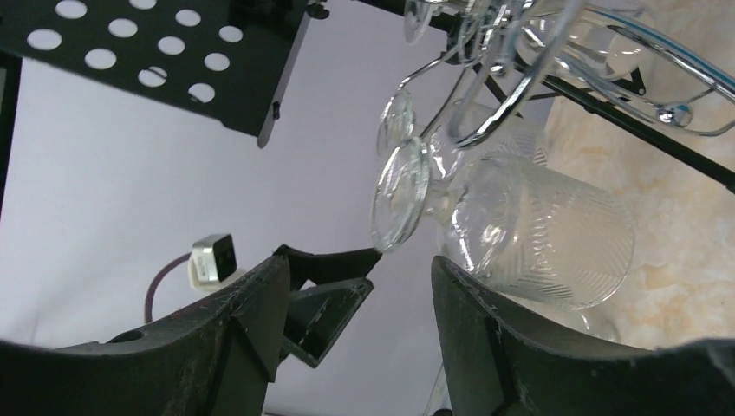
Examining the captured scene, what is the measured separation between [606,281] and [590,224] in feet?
0.10

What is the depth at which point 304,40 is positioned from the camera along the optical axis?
0.67 meters

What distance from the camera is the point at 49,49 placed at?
31.2 cm

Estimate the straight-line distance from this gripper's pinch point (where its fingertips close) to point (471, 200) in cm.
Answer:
6.8

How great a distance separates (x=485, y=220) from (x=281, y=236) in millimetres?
614

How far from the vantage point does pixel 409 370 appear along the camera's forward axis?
839mm

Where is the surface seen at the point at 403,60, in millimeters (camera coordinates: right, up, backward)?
(67, 280, -697)

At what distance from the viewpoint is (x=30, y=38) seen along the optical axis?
30.9 centimetres

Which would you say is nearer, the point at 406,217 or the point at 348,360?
the point at 406,217

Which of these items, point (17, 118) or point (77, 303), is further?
point (77, 303)

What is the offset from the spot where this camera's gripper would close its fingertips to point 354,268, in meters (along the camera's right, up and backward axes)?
(-0.011, -0.044, -0.271)

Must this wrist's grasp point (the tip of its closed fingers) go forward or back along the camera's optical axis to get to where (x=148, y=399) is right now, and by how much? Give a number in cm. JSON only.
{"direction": "back", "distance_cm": 9.4}

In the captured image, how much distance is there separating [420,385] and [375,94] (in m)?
0.64

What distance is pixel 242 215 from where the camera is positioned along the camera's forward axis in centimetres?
72.8

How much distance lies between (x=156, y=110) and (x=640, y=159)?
764 millimetres

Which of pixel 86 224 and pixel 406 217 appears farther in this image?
pixel 86 224

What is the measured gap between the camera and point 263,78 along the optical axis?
376mm

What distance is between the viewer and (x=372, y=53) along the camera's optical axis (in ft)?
2.26

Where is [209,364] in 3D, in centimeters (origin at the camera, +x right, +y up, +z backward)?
(-3.1, -3.0, -7.3)

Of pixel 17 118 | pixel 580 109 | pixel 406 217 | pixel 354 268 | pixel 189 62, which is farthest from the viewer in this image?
pixel 17 118

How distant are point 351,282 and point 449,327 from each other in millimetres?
215

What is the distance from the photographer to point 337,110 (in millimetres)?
704

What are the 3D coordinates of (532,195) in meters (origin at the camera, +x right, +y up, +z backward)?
(0.075, 0.007, -0.170)

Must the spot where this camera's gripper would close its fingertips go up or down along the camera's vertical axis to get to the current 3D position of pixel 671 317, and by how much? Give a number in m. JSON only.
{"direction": "down", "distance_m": 0.088}

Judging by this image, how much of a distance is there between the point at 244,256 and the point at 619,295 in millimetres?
624

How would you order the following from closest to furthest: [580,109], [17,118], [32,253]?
[580,109] → [17,118] → [32,253]

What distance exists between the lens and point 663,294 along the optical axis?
389mm
